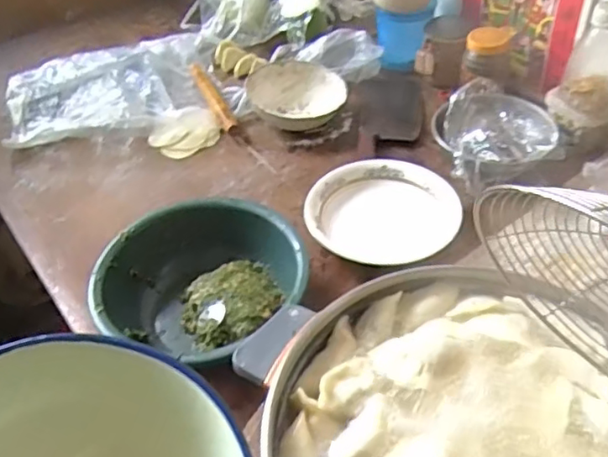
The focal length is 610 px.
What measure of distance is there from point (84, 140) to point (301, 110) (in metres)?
0.353

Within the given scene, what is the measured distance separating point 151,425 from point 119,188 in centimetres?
59.1

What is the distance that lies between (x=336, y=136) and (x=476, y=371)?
0.589 m

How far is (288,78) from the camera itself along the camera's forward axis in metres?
1.015

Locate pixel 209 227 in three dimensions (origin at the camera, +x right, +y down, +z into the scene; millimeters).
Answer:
(-115, -2, 740)

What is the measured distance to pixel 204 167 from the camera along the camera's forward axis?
0.927 metres

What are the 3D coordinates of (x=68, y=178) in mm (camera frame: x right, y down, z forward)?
(-358, -76, 926)

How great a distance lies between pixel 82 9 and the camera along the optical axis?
143.2cm

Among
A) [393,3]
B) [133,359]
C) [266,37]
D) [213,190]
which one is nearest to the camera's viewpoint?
[133,359]

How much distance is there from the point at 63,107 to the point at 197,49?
27.6 cm

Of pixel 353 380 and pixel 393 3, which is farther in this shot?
pixel 393 3

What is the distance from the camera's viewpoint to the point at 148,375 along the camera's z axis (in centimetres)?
35.6

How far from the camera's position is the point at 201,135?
3.188 feet

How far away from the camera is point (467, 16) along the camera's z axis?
1.008 m

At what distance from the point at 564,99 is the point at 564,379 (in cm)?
54.2

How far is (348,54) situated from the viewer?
104.9 centimetres

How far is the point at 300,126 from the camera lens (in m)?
0.959

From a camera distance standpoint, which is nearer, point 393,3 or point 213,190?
point 213,190

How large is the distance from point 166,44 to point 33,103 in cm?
27.3

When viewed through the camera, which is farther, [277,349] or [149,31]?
[149,31]

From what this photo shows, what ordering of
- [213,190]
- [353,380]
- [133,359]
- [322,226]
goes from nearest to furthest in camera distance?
[133,359] → [353,380] → [322,226] → [213,190]

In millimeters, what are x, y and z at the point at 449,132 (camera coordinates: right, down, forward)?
(206, -136, 860)

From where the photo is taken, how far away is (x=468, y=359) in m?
0.445
